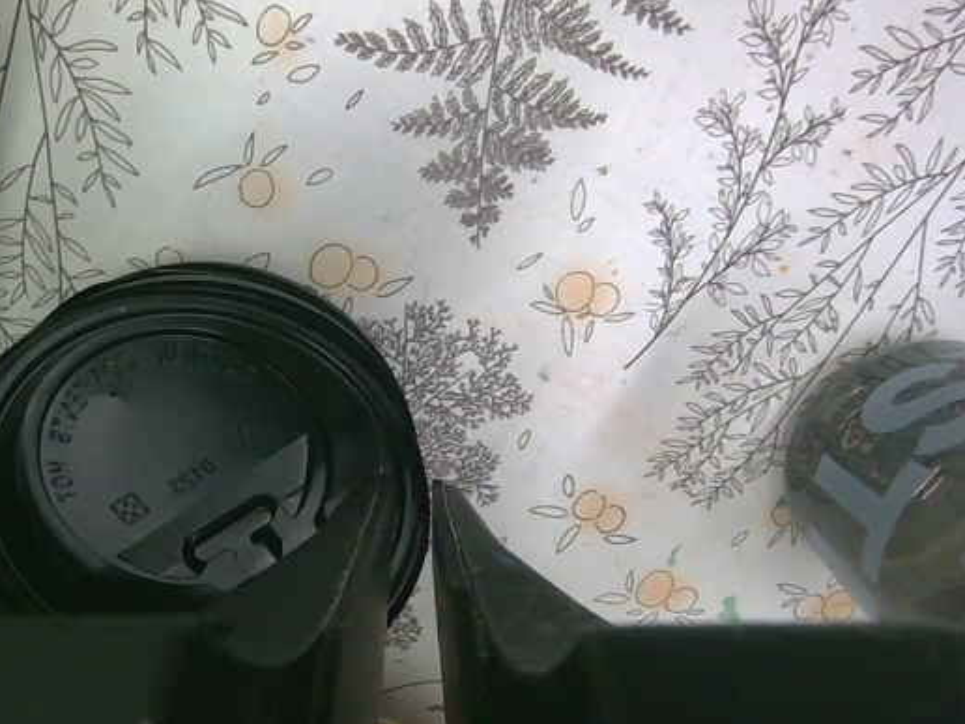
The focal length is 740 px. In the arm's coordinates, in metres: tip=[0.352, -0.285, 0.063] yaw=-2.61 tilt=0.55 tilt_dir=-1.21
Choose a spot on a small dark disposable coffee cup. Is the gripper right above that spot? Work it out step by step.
Small dark disposable coffee cup: at (176, 431)
Spot straight below the gripper: (404, 467)
Gap right in the image ≈ -0.049 m
Gap up in the image ≈ 0.010 m
Image right, in the arm's axes = (cos(yaw), sin(yaw)) = (cos(-2.61), sin(-2.61)) = (-0.862, -0.507)
Image up, in the arm's axes = (-sin(yaw), cos(yaw)) = (0.507, -0.862)
Move = gap right * image right + gap up * image up = -0.049 * (-0.862, -0.507) + 0.010 * (0.507, -0.862) = (0.047, 0.016) m
Goal = tip + move = (0.352, -0.285) + (0.047, 0.016) = (0.399, -0.269) m
Distance to move = sqrt(0.047^2 + 0.016^2) = 0.050 m
Lined up (within 0.02 m)? 0.050 >= 0.02, so no
